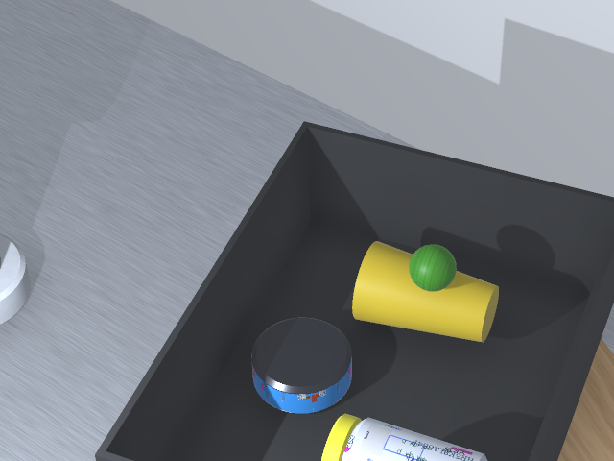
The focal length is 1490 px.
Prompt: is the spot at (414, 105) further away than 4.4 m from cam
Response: No.

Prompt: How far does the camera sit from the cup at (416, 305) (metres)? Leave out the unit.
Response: 1.27

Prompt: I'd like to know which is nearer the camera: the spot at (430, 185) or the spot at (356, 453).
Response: spot at (356, 453)

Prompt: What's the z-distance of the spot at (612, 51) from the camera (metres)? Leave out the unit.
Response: 1.60

